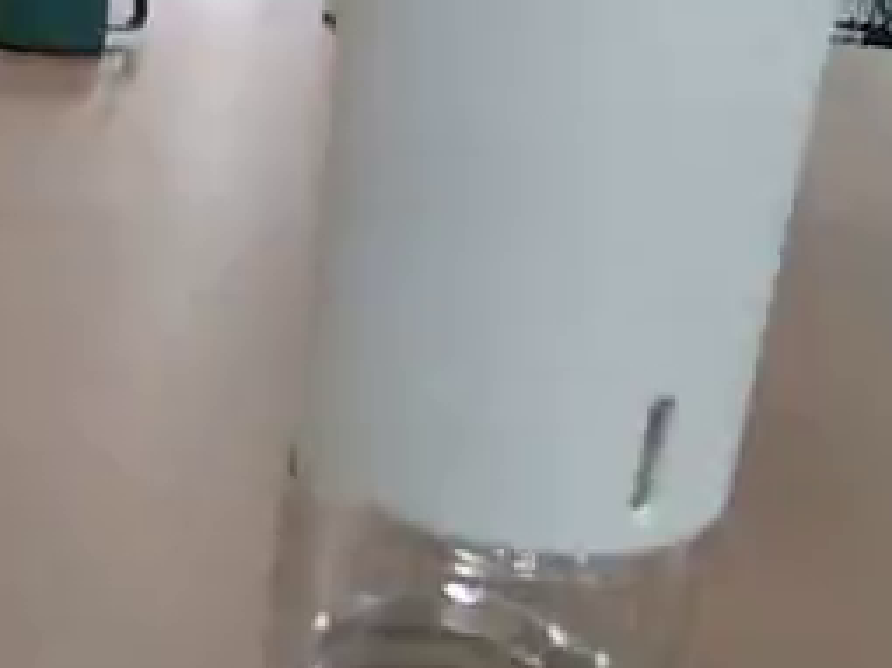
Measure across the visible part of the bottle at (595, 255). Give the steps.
Real size ≈ 5.9 cm
Edges: (322, 199), (767, 291)
Size in pixels = √((767 − 322)² + (291 − 199)²) = 454 px
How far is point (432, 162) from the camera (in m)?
0.168
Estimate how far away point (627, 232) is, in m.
0.164
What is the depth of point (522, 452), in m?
0.175
